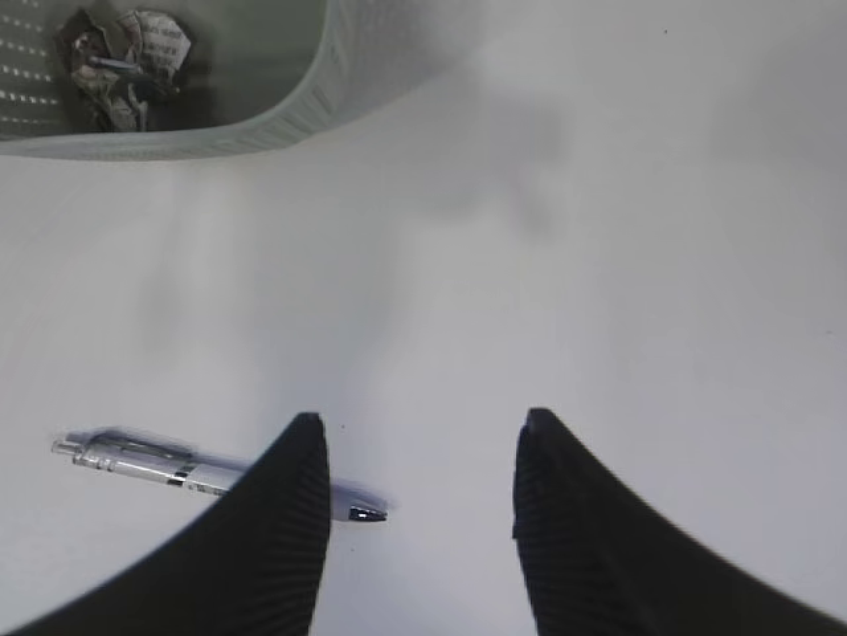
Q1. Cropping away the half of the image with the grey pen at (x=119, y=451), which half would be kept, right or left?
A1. Right.

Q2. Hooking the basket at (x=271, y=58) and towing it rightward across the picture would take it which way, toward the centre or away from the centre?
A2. Toward the centre.

